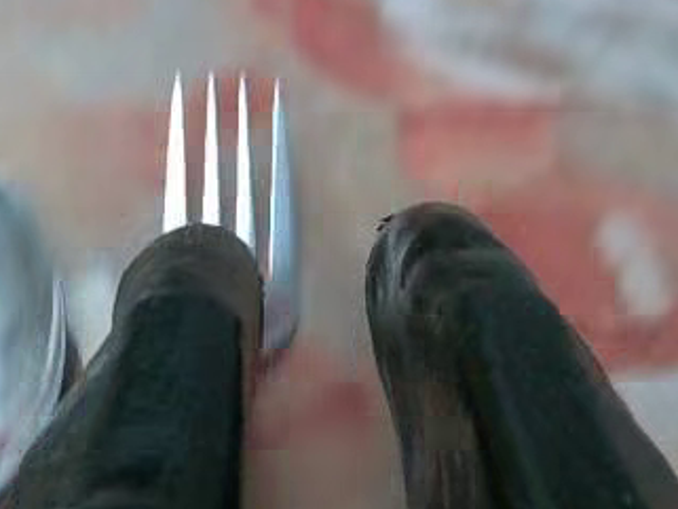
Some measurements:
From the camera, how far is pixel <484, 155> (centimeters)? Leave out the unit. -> 16.8
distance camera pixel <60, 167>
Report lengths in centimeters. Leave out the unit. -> 14.9
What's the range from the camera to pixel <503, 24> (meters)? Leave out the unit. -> 0.198
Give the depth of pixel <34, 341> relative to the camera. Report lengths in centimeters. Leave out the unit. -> 11.0
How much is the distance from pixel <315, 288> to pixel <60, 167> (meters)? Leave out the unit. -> 0.052
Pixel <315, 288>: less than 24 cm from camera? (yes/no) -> Yes.
